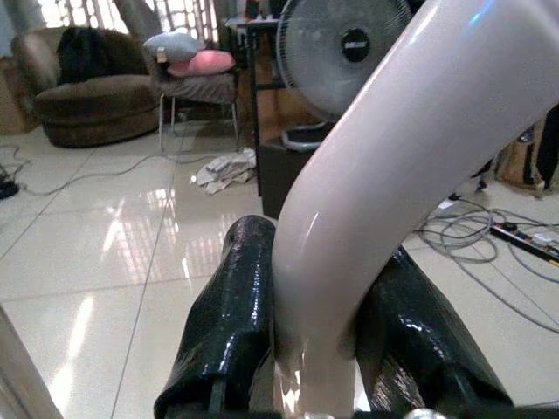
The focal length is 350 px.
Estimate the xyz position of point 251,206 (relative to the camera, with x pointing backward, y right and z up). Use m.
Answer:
(-1.317, -0.109, 0.001)

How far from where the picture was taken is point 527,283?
0.931 m

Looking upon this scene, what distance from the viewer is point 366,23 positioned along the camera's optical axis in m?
0.947

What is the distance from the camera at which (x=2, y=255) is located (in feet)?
3.695

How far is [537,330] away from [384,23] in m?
0.852

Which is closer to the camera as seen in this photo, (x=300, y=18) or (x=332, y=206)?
(x=332, y=206)

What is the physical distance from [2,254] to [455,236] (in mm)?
1438

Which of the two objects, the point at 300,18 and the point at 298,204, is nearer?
the point at 298,204

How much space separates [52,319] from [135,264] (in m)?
0.247

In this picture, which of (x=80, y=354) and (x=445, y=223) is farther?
(x=445, y=223)

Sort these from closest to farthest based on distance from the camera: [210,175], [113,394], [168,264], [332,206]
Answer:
[332,206] → [113,394] → [168,264] → [210,175]

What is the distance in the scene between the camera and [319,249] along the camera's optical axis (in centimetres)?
6.2

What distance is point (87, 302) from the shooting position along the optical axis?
0.941 meters

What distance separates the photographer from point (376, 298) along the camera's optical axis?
0.199 feet

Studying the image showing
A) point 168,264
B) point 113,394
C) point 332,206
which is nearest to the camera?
point 332,206

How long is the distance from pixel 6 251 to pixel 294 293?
1.405 metres

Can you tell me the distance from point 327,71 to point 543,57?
3.133 ft

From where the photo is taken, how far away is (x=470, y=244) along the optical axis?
107.2cm

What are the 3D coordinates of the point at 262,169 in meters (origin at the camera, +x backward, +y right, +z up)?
(-1.164, -0.062, 0.121)

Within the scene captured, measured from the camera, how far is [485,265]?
0.994m

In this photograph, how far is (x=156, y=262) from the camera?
1064 millimetres

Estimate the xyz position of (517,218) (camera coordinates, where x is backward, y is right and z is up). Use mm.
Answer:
(-1175, 781, -39)
